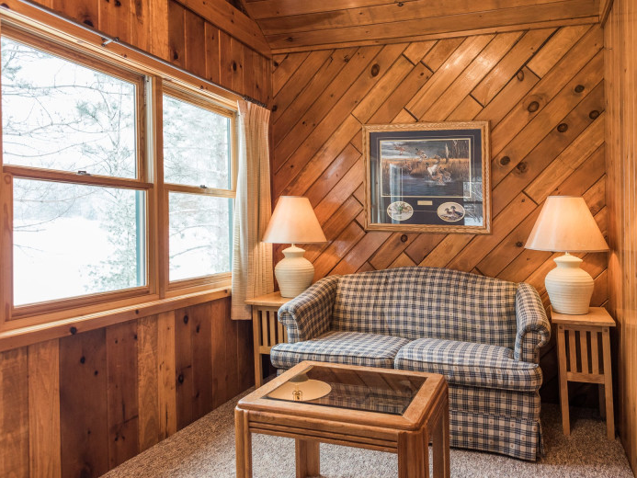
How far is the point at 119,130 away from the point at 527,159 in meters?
2.37

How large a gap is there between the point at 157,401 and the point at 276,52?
2518 mm

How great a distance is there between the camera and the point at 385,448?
1.61 m

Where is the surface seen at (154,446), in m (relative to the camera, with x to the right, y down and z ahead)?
(-0.83, 1.05, 2.58)

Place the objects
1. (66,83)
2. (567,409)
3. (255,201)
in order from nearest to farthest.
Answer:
1. (66,83)
2. (567,409)
3. (255,201)

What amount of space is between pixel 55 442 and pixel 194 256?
1.23 metres

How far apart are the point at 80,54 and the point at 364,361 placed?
1.95 metres

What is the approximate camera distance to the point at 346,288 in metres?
3.31

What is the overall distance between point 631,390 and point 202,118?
8.91 feet

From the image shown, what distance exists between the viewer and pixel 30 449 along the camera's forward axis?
1.97 m

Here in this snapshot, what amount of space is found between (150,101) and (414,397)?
1.95m

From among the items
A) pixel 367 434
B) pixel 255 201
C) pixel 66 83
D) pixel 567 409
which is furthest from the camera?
pixel 255 201

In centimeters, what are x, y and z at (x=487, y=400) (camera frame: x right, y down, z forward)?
(81, 78, 240)

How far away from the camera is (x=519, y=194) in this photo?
10.3 ft

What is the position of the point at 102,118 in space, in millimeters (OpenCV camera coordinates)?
(-1010, -566, 2395)

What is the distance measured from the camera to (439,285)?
3117 mm

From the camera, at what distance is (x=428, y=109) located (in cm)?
334

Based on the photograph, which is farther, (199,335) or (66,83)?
(199,335)

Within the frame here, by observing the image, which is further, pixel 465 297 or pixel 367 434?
pixel 465 297

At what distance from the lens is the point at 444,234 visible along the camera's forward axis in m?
3.32

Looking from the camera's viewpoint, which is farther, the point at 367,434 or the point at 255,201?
the point at 255,201

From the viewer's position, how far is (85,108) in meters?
2.29

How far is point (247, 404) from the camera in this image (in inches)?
71.1
